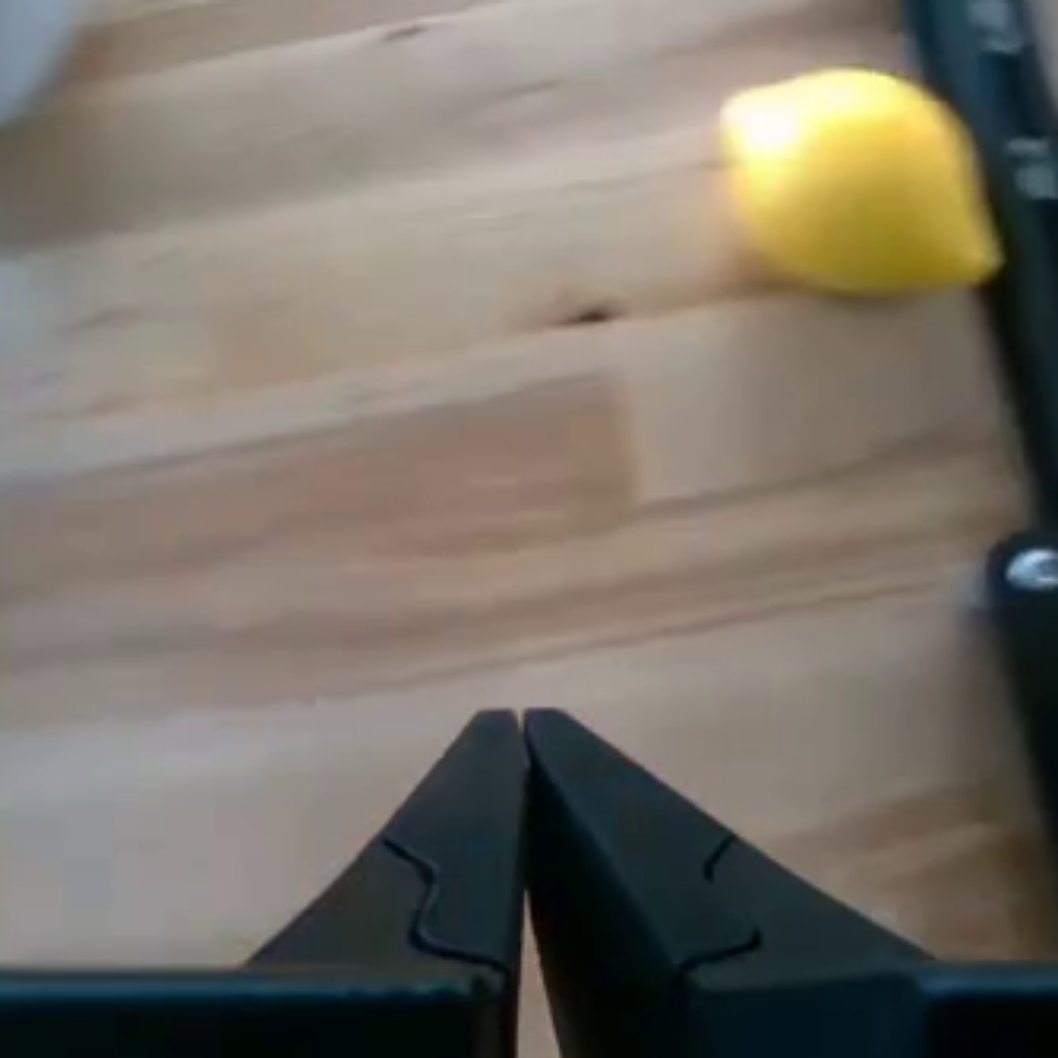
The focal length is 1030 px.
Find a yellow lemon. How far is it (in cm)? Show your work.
Position in the image: (847, 143)
Edge pixels: (844, 72), (877, 291)
Apparent size = √((877 - 844)² + (291 - 72)²) = 221 px
Real size ≈ 4.7 cm
Distance = focal length · real size / apparent size = 1030 · 4.7 / 221 = 21.9 cm
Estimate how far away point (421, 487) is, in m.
0.246
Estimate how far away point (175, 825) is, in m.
0.237
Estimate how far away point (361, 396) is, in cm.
25.0
